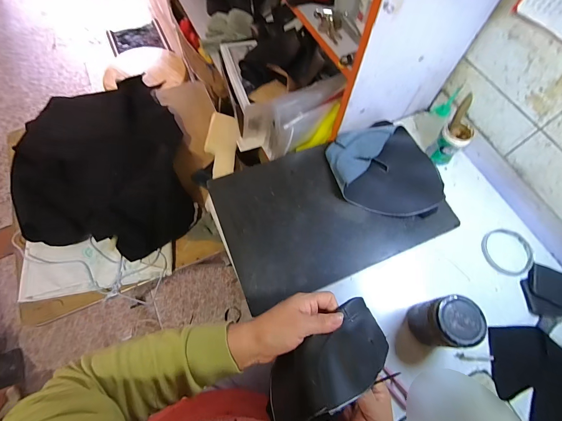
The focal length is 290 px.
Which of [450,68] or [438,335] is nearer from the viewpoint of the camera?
[438,335]

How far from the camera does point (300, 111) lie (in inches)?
21.61

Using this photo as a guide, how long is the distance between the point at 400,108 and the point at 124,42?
1.497 m

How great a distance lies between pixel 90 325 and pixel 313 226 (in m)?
1.121

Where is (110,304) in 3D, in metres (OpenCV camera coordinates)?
(-0.694, 0.383, 1.173)

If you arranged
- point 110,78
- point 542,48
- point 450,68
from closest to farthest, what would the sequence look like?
point 542,48 < point 450,68 < point 110,78

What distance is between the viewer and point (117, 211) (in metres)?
0.681

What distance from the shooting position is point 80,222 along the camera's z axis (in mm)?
667

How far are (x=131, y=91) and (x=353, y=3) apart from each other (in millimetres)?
757

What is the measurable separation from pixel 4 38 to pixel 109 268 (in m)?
2.302

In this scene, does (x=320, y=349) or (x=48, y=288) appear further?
(x=48, y=288)

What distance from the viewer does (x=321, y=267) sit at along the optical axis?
1.561 feet

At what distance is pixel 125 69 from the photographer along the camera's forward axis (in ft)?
3.519

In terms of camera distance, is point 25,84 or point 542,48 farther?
point 25,84

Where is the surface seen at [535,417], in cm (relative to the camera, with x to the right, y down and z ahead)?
(35.9, 29.3, 40.7)

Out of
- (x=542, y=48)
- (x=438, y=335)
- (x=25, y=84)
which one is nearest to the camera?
(x=438, y=335)

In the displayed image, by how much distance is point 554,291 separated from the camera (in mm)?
459

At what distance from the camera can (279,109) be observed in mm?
544

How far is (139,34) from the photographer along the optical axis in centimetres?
148.9

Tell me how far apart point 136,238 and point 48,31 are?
2.216m

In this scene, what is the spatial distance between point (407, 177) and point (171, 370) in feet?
1.559

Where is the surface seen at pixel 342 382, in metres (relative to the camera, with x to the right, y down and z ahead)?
(0.062, 0.176, 0.294)

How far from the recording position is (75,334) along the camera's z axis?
1.138m
